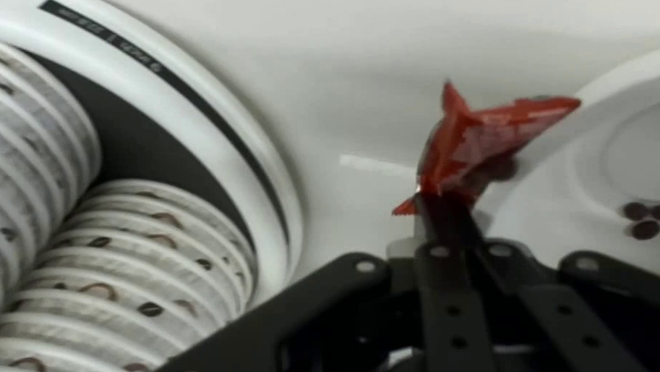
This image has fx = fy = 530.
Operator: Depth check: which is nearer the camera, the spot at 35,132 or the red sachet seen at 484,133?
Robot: The red sachet seen at 484,133.
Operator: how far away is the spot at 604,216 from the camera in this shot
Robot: 223 millimetres.
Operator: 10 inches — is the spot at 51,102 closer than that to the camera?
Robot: Yes.
